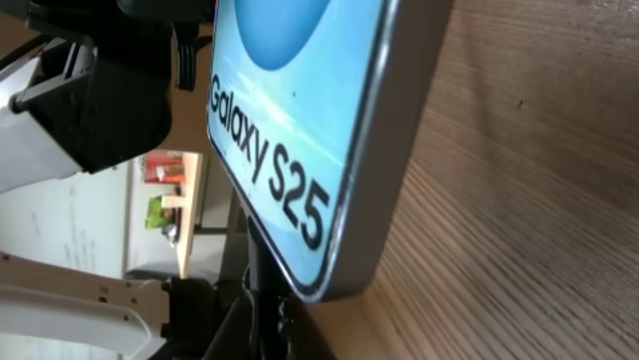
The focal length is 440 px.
How much farther into the scene does the spot at (428, 288) lie than the spot at (542, 320), in cm? Return JSON.
Answer: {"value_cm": 7.9}
Looking at this photo, what's the depth of the spot at (111, 221), in cm? Return JSON.
Answer: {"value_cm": 230.0}
Checking: how far is the spot at (111, 221) from the spot at (428, 288), in cm? Return JSON.
Answer: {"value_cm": 234.4}
Distance of the spot at (11, 118) from camera < 12 cm? Return JSON.
Answer: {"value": false}
Say the depth of the spot at (374, 70). Report lengths in cm. Return JSON.
Answer: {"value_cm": 4.6}
Is the gap between the camera and the spot at (39, 23) smaller than 10 cm? Return JSON.
Answer: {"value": false}
Estimate the distance that separates the spot at (39, 23) and the spot at (374, 70). Report lengths in cm. Return JSON.
Answer: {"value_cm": 19.1}
Say the depth of the spot at (277, 291). Report lengths in cm. Return JSON.
Answer: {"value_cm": 9.2}
